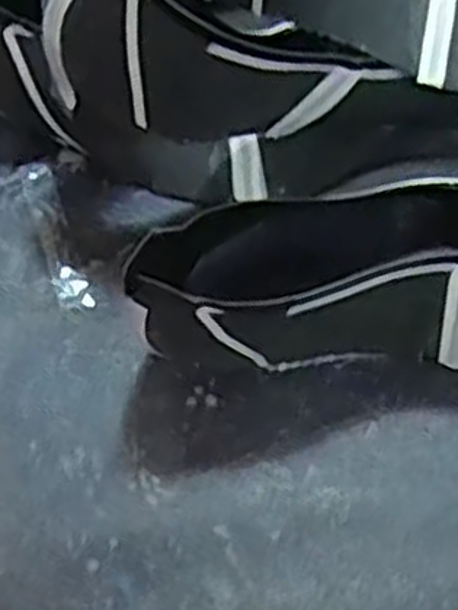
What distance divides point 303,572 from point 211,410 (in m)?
0.08

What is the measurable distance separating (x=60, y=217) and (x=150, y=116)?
0.239 ft

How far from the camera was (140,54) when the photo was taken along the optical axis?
42.6 cm

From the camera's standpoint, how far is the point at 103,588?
0.38 metres

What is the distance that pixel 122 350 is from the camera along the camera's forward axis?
0.45m

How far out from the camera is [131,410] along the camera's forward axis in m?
0.43

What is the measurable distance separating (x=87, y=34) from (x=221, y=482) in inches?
7.66

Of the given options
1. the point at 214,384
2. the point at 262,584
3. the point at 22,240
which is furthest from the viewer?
the point at 22,240

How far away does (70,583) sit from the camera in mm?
379

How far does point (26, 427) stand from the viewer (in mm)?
423

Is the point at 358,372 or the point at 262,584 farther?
the point at 358,372

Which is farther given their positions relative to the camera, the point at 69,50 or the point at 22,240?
the point at 22,240

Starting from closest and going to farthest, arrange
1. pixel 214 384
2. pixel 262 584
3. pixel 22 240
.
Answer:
pixel 262 584, pixel 214 384, pixel 22 240

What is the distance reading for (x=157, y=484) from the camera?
1.325 feet

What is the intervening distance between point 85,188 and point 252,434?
163 millimetres

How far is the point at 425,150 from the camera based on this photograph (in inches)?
20.30

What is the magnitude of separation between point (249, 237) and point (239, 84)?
6.9 centimetres

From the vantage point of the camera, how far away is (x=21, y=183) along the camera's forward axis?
0.50 metres

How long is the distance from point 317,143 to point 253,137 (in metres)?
0.03

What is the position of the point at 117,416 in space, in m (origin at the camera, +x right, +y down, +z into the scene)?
(-0.049, 0.049, 0.424)

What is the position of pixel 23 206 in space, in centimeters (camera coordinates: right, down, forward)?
(-10.0, -4.7, 49.2)

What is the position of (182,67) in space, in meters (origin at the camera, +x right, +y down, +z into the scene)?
(-0.020, -0.100, 0.442)

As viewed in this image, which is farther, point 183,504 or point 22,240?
point 22,240
